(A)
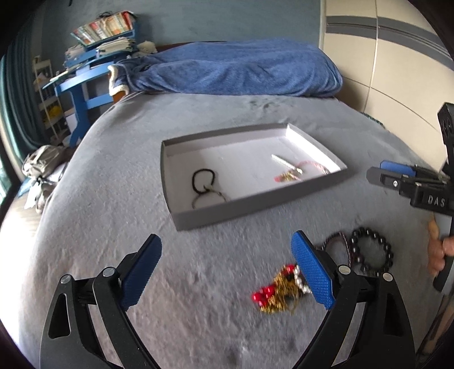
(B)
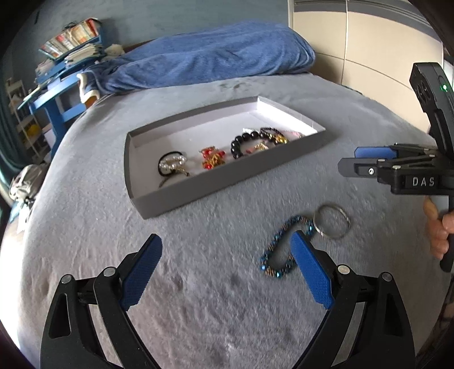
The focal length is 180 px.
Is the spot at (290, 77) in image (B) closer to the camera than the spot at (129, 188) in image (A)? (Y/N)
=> N
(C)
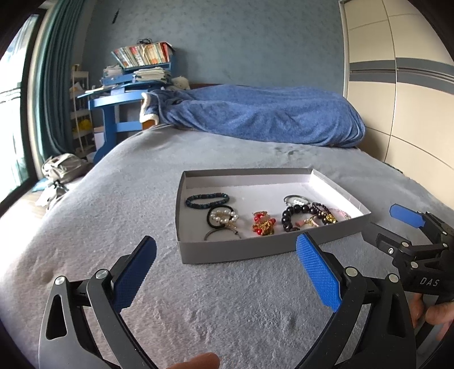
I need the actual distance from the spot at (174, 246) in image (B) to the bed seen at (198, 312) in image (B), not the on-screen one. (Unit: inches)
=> 2.7
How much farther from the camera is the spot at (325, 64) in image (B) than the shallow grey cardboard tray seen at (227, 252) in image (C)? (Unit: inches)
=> 39.0
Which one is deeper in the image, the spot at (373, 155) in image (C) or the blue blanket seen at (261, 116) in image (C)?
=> spot at (373, 155) in image (C)
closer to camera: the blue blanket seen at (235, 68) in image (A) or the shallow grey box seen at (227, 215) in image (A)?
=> shallow grey box
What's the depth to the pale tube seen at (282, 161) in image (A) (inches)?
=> 12.5
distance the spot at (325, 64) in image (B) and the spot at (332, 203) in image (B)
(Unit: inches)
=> 69.4
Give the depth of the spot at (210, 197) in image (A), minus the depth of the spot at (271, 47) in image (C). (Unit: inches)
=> -42.5
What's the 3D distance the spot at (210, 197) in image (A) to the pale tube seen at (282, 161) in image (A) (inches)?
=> 6.2
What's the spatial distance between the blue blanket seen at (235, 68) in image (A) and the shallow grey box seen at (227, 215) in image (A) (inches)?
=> 34.8
